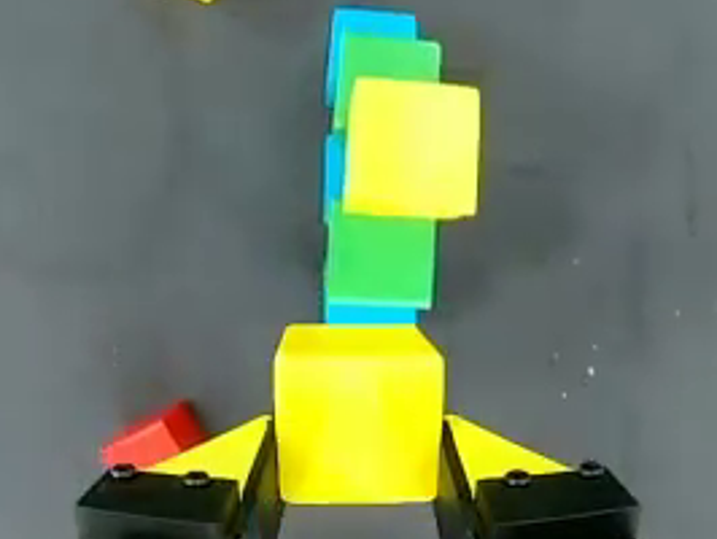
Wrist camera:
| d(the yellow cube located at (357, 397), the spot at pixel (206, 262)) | 0.122 m |
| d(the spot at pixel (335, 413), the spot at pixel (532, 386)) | 0.136 m |
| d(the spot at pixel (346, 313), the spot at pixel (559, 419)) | 0.110 m |
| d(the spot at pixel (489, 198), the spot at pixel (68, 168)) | 0.170 m |
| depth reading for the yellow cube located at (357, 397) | 0.109 m |
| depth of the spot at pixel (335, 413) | 0.108 m |
